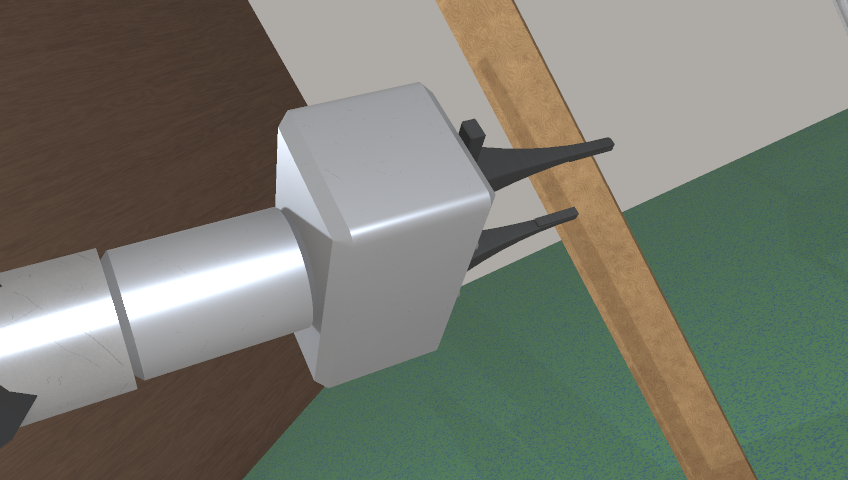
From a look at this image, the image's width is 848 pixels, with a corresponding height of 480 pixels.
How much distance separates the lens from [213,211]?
4066 mm

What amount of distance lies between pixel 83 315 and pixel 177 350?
0.03 meters

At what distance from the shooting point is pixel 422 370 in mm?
3708

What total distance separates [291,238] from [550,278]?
3.76 m

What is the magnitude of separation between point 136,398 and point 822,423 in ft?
8.21

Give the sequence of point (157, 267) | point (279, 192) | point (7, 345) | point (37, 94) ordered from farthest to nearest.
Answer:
point (37, 94), point (279, 192), point (157, 267), point (7, 345)

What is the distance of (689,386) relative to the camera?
1346 mm

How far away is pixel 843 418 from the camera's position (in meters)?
1.88

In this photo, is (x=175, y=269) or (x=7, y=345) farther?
(x=175, y=269)

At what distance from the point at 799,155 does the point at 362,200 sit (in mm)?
3920

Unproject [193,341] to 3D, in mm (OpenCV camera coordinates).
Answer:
(-76, 34, 275)

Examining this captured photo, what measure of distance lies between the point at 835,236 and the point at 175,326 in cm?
290.7

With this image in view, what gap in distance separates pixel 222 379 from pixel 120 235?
774mm

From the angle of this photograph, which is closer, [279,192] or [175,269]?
[175,269]

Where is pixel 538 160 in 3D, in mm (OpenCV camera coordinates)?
(44, -31, 319)

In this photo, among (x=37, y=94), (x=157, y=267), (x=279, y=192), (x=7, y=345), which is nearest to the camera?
(x=7, y=345)

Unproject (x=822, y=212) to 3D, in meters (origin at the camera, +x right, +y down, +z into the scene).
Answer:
(1.452, -0.100, 3.028)

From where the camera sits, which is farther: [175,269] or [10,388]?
[175,269]

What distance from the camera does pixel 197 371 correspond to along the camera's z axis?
3.62 m

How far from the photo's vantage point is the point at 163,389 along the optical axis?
3.43 meters

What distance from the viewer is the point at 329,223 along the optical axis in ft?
0.85

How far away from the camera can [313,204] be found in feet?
0.87

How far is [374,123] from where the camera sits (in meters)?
0.28
